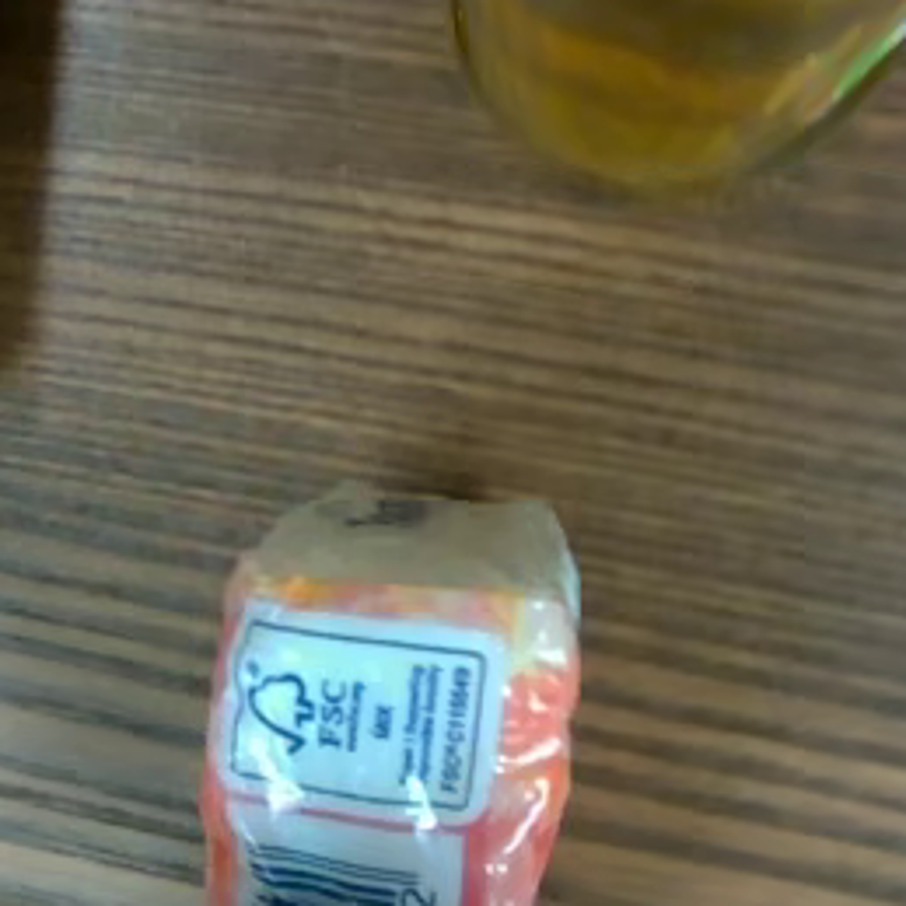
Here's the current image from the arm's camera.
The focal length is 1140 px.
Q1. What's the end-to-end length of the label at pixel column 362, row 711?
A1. 18mm

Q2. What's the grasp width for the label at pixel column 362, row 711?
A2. 13mm

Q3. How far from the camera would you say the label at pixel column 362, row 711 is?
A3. 75mm

